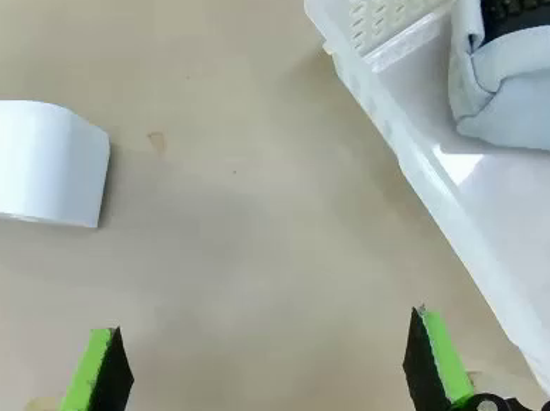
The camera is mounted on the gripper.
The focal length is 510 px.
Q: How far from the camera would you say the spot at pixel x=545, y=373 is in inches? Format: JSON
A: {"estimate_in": 6}
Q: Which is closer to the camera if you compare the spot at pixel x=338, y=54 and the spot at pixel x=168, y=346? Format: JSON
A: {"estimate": "spot at pixel x=338, y=54"}
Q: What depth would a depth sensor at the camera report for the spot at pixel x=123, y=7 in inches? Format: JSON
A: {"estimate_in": 11}
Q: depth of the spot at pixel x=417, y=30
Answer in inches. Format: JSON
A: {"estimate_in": 10}
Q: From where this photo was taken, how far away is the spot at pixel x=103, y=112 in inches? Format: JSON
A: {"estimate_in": 10}
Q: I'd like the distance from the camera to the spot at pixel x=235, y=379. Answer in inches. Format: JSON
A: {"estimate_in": 10}
